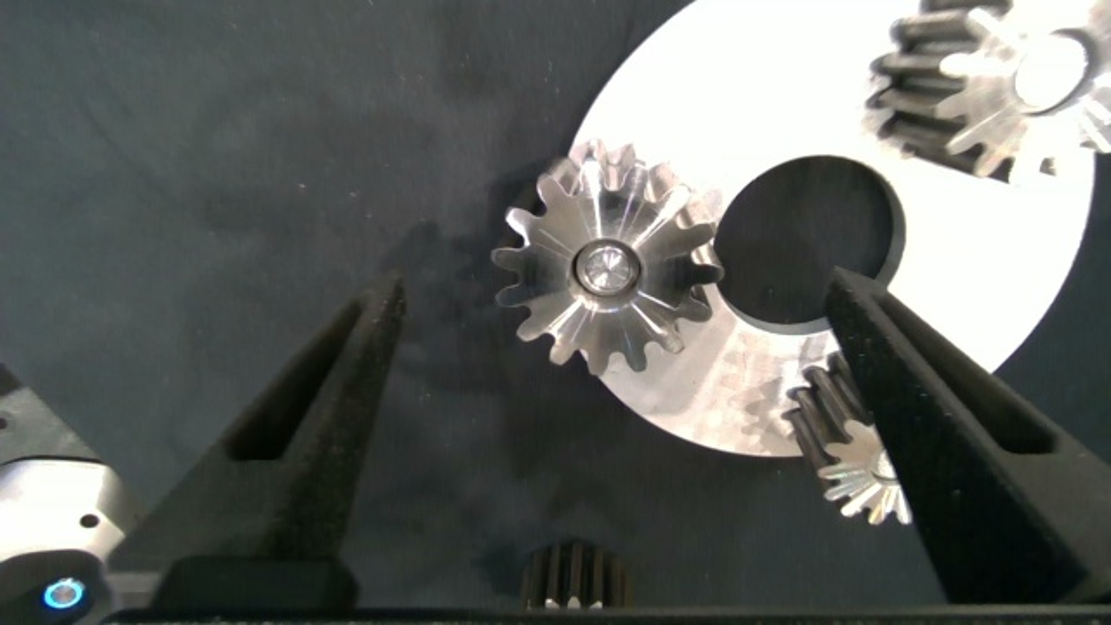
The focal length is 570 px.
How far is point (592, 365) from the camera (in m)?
0.126
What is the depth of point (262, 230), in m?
0.165
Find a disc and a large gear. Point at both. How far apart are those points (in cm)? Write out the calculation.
Disc: at (999, 261), depth ~ 14.9 cm
Large gear: at (604, 266), depth ~ 11.8 cm
Offset in the image plane ~ 10.8 cm
Depth offset = 14.9 - 11.8 = 3.1 cm
Distance = sqrt(offset in the image plane**2 + depth offset**2) = sqrt(10.8**2 + 3.1**2) = 11.2 cm
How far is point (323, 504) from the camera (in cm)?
8.2
